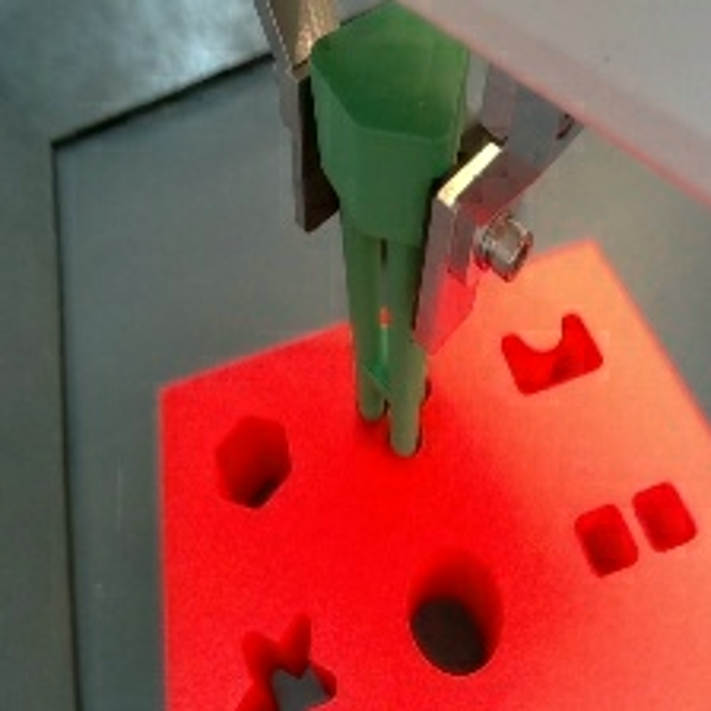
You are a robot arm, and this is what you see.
From where this photo was taken, how far away is the spot at (328, 411)?
A. 5 inches B. 9 inches
B
Looking at this photo, what's the depth of the spot at (128, 595)?
A. 4 inches B. 10 inches C. 6 inches
B
does the spot at (255, 699) sit closer to the lens than the spot at (182, 369) does
A. No B. Yes
B
